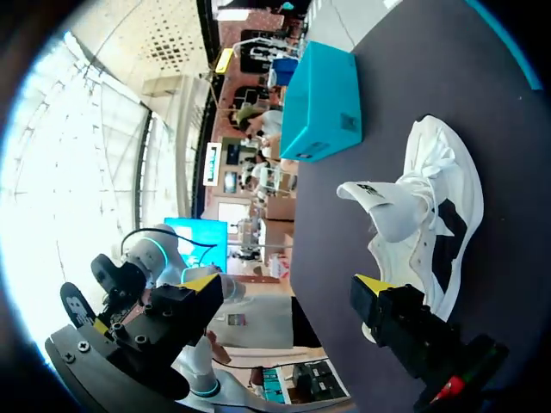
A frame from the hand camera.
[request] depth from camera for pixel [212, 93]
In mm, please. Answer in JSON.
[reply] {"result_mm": 5415}
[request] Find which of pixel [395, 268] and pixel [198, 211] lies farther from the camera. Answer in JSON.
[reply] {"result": "pixel [198, 211]"}
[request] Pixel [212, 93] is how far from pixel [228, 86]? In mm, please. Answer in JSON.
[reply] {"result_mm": 690}
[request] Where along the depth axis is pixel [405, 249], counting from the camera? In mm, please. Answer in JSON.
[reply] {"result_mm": 175}
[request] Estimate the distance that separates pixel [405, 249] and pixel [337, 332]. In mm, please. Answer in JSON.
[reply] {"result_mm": 392}
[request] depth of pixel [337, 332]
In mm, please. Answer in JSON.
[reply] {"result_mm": 423}
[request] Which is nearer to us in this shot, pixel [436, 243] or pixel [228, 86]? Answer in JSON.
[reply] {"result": "pixel [436, 243]"}
